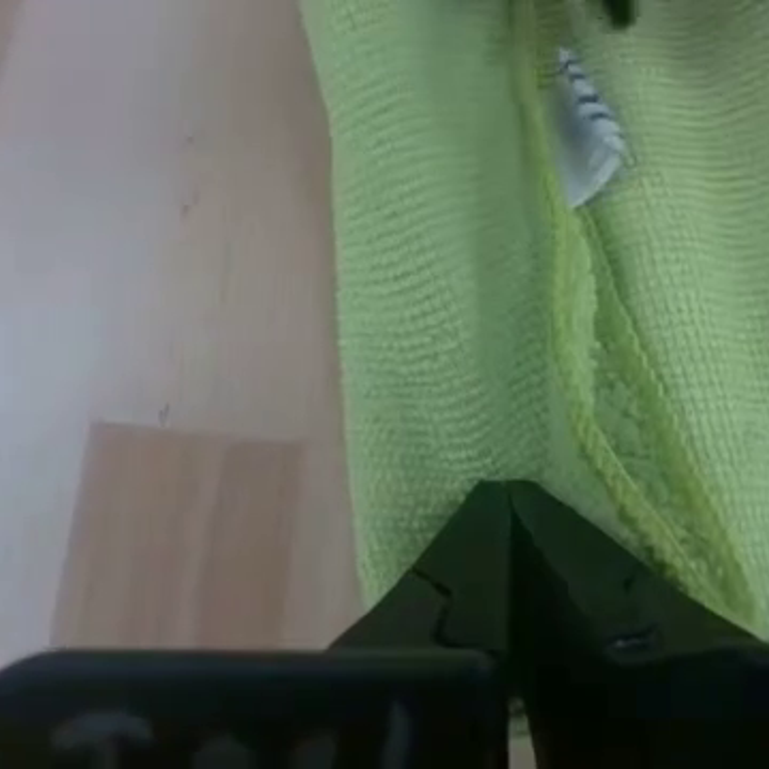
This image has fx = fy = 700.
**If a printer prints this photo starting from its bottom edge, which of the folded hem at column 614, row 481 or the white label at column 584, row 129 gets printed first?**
the folded hem

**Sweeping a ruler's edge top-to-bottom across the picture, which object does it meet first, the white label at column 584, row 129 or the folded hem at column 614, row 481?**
the white label

